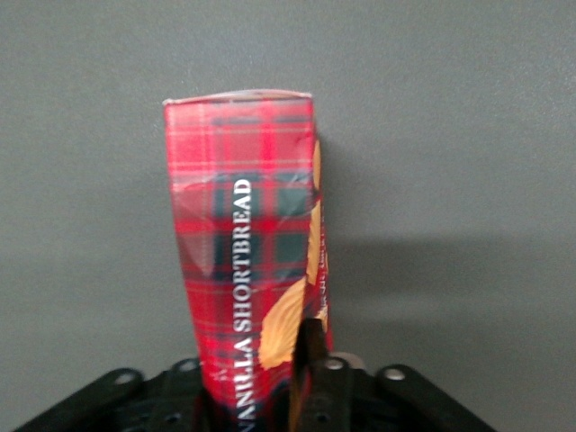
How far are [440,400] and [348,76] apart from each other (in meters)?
0.153

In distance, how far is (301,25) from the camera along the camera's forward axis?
0.180 meters

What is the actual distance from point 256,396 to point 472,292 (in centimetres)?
14.8

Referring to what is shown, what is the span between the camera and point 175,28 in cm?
18.1

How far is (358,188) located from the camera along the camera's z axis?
190 mm

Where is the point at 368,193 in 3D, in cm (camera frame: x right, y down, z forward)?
(4.3, -1.5, 19.1)

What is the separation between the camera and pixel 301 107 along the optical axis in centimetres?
9.0

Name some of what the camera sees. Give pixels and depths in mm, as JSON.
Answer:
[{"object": "box", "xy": [247, 226], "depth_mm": 94}]

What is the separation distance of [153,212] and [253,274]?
0.120 m

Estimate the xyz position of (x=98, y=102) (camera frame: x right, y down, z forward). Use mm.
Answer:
(-103, -64, 187)

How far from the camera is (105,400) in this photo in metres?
0.098

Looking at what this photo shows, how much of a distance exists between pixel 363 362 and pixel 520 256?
107mm

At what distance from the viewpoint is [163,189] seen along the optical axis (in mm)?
192

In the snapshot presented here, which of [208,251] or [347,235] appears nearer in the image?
[208,251]

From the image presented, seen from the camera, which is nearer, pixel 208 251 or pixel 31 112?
pixel 208 251

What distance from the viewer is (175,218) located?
3.67 inches

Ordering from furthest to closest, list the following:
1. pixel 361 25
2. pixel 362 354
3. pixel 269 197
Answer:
pixel 362 354 > pixel 361 25 > pixel 269 197

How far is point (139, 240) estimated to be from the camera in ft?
0.645
